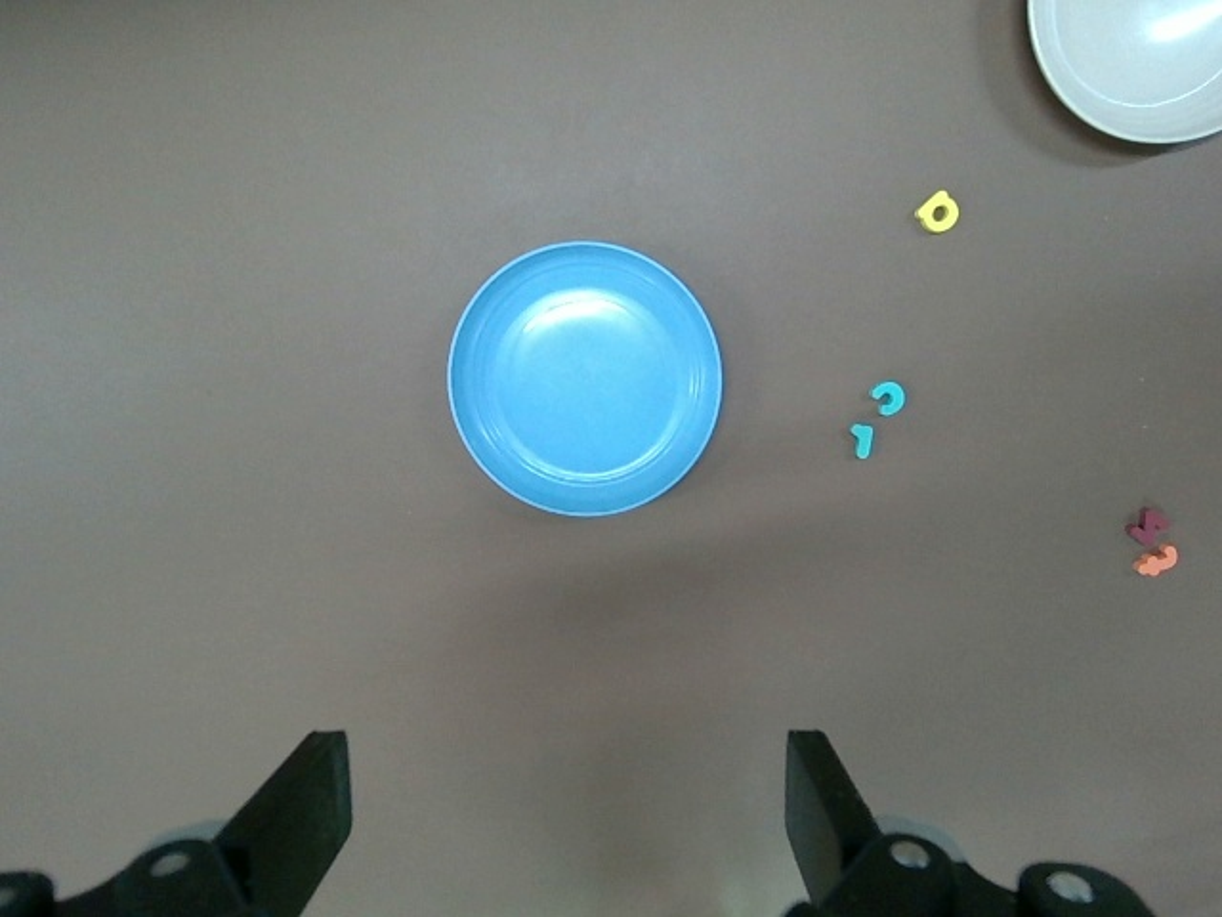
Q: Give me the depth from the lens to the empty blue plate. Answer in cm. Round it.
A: 55 cm.
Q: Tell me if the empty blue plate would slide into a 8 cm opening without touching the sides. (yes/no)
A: No.
